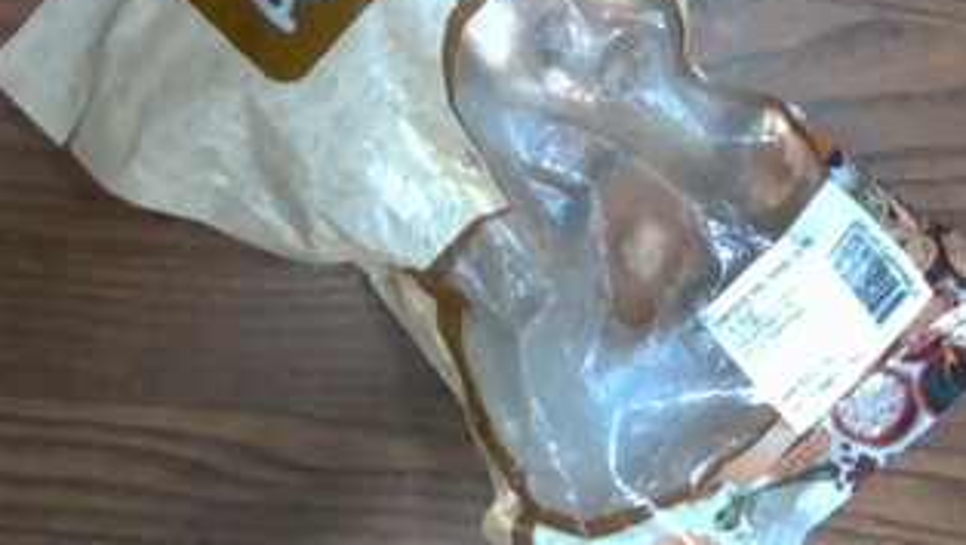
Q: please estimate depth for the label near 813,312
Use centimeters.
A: 23
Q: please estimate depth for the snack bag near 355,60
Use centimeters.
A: 20
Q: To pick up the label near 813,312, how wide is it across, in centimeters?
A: 5
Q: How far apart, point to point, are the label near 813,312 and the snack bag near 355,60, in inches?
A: 5
